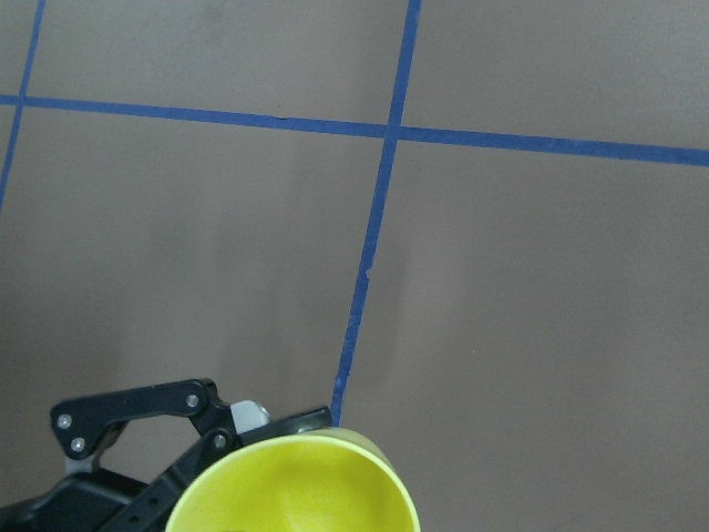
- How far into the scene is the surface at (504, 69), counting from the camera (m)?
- 0.348 metres
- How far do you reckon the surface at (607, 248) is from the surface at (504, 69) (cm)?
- 13.8 centimetres
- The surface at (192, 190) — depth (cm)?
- 43.2 centimetres
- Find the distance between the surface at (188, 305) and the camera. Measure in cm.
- 42.3 centimetres
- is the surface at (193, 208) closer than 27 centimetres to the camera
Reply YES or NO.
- NO
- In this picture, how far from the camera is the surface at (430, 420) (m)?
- 0.346 metres
